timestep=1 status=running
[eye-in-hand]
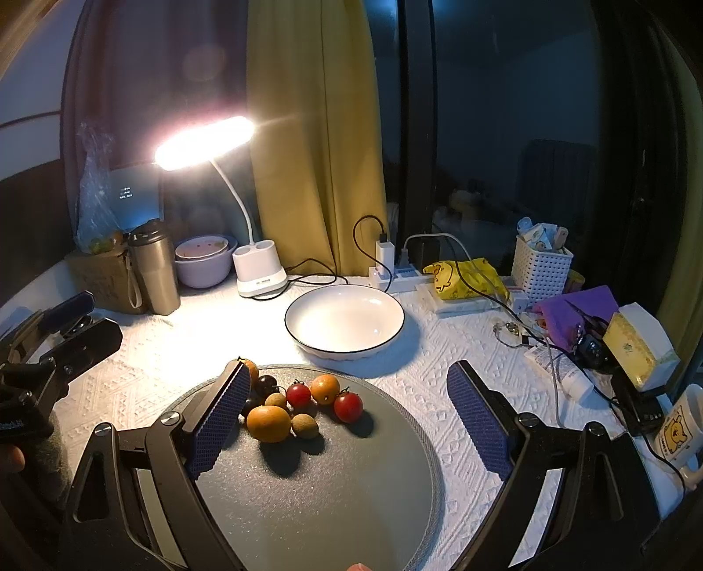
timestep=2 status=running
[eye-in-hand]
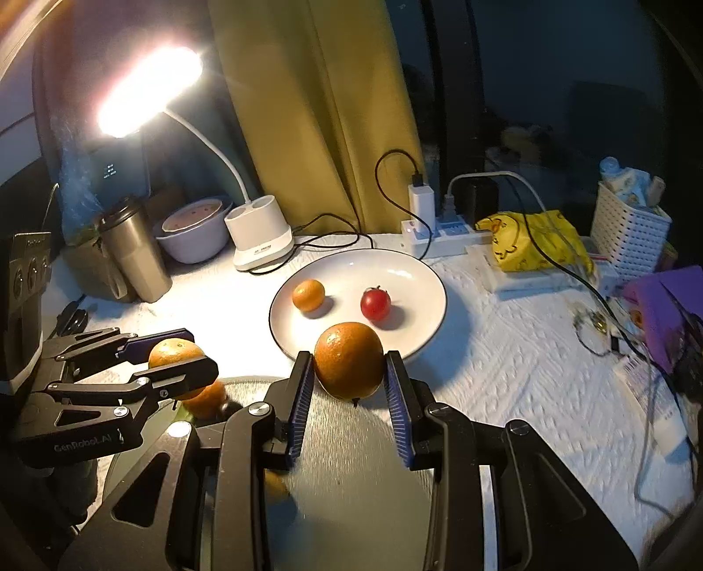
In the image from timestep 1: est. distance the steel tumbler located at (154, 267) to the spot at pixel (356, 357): 14.6 in
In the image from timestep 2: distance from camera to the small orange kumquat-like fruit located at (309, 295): 11.1 in
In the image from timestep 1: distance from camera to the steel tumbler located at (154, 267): 15.0 in
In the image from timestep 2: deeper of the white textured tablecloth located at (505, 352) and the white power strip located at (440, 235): The white power strip
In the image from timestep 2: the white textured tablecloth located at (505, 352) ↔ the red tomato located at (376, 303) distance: 5.3 in
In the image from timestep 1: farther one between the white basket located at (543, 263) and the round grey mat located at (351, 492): The white basket
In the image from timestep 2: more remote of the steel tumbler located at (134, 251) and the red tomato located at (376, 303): The steel tumbler
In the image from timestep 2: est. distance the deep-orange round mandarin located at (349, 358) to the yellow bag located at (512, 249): 9.6 in
